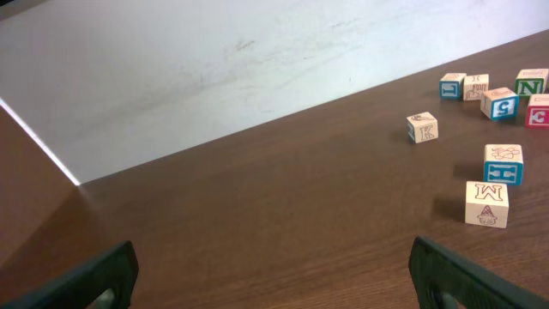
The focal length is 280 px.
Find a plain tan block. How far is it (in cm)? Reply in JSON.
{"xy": [475, 81], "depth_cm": 41.9}
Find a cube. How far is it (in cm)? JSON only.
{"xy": [486, 197], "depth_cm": 24.8}
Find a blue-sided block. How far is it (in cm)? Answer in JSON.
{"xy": [502, 172], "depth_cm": 28.2}
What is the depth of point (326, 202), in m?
0.355
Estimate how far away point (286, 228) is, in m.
0.341
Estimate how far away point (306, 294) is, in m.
0.262
